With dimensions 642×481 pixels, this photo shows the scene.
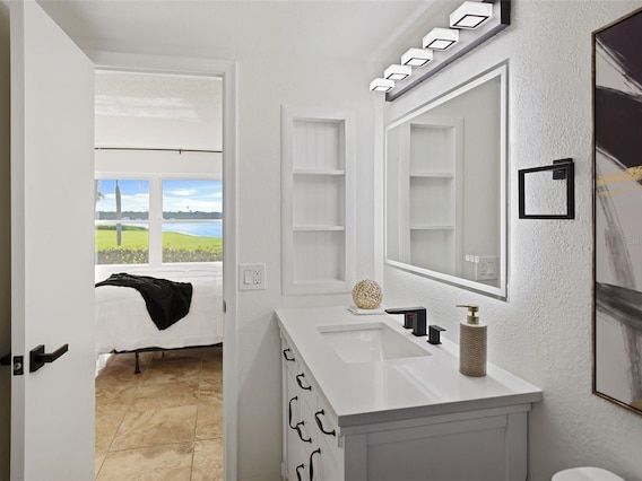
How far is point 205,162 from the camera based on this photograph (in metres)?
6.25

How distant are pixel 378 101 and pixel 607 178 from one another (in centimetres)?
148

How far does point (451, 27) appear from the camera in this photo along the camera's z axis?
1510 millimetres

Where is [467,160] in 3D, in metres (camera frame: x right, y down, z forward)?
(0.53, -0.29, 1.55)

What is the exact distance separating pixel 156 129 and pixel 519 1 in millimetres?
4376

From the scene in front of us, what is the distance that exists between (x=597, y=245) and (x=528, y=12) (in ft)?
2.34

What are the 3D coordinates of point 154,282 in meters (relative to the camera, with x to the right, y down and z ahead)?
(-1.58, 0.40, 3.96)

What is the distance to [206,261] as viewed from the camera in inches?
258

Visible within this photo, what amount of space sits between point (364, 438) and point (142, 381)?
3.11 metres

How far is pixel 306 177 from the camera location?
7.44 feet

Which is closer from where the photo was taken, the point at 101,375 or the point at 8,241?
the point at 8,241

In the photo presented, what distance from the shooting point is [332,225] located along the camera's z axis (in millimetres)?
2320

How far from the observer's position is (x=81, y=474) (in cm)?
180

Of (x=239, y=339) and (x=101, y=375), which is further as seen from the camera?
(x=101, y=375)

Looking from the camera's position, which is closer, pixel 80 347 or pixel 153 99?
pixel 80 347

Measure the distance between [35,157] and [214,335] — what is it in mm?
2711

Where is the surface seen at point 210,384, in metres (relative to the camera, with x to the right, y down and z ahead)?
(-0.94, 1.22, 3.56)

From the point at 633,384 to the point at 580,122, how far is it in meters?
0.62

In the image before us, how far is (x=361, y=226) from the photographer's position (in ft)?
7.62

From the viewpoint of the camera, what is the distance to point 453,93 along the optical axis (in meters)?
1.60

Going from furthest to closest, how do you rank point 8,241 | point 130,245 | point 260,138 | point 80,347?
1. point 130,245
2. point 260,138
3. point 80,347
4. point 8,241

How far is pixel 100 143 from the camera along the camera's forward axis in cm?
570

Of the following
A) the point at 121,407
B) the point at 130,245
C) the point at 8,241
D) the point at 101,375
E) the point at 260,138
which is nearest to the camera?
the point at 8,241
